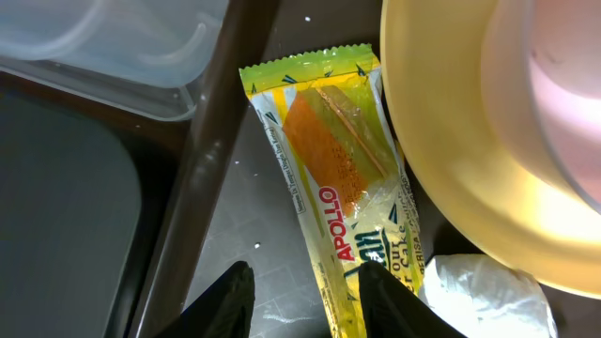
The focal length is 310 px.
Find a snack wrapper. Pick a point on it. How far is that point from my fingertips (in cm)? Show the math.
Where the fingertips would meet: pixel (299, 277), depth ≈ 9.5 cm
Snack wrapper: pixel (314, 90), depth ≈ 12.0 cm
Ahead = object depth - fingertip depth = 12.0 - 9.5 = 2.5 cm
Right of the fingertips ≈ 0.5 cm
Down from the fingertips ≈ -6.5 cm
Distance = √(ahead² + right² + down²) = √(2.5² + 0.5² + (-6.5)²) = 7.0 cm
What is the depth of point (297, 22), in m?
0.127
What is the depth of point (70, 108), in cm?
13.3
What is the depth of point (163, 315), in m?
0.137
